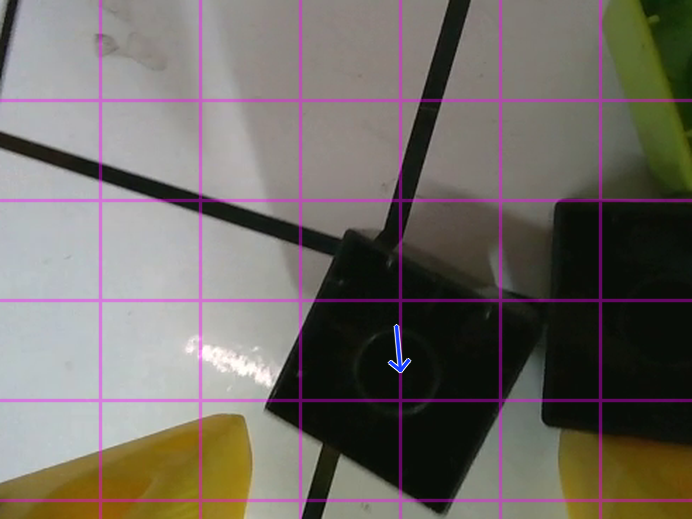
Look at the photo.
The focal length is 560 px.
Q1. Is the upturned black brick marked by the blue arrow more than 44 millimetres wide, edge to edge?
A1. No.

